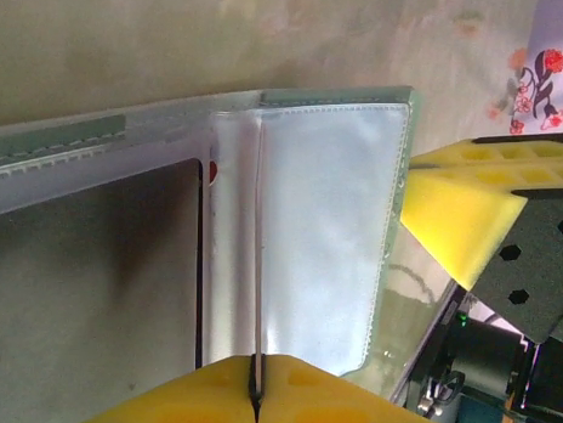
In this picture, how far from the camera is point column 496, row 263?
About 15.2 cm.
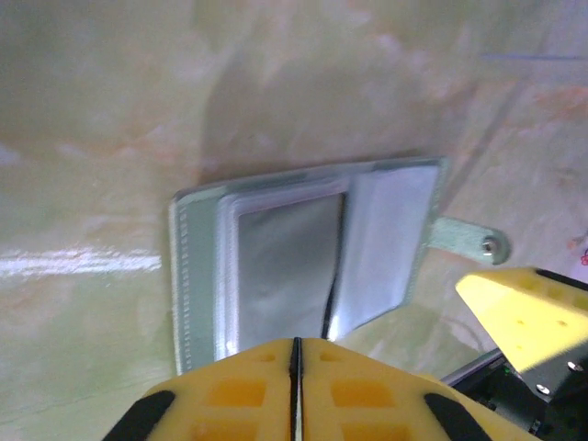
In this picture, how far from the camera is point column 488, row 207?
About 28.5 cm.
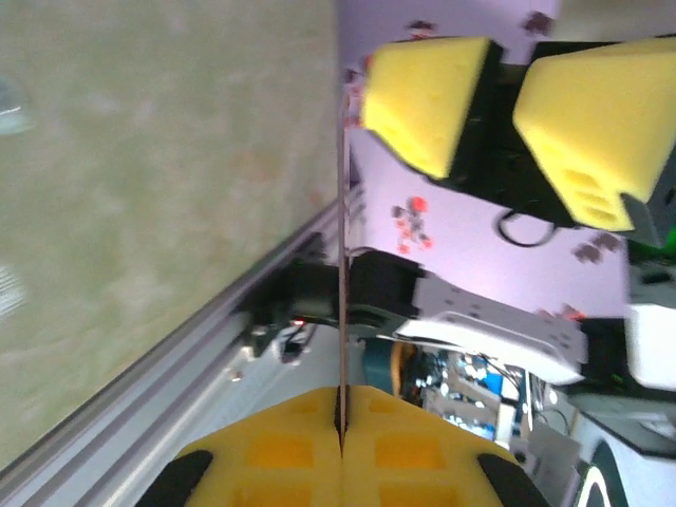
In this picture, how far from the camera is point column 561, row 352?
About 43.0 cm.
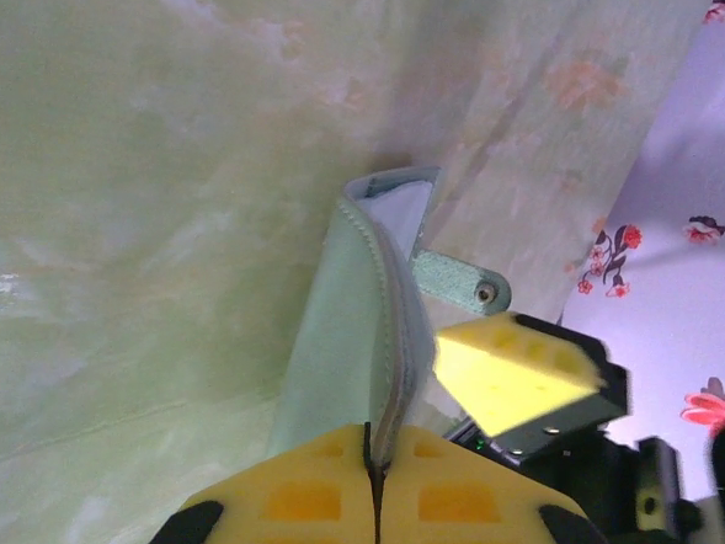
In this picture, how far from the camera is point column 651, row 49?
About 39.6 cm.
